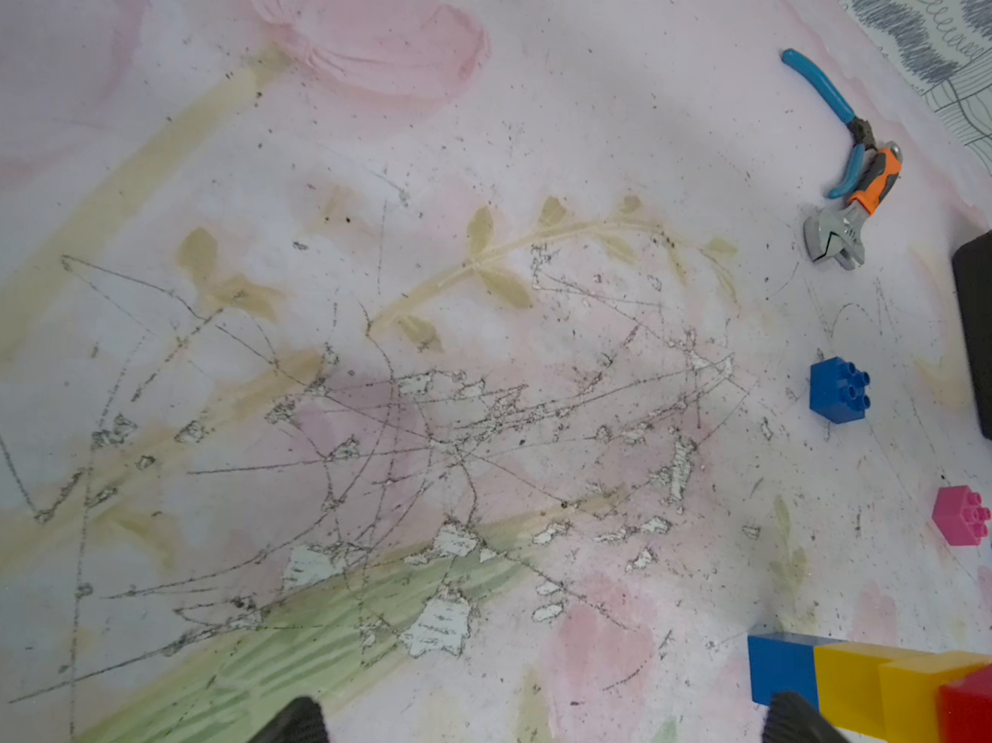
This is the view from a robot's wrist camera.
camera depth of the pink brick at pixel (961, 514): 38.5 centimeters
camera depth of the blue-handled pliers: 42.3 centimeters
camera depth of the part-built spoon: 21.4 centimeters
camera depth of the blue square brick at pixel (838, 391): 33.0 centimeters
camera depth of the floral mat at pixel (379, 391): 20.2 centimeters
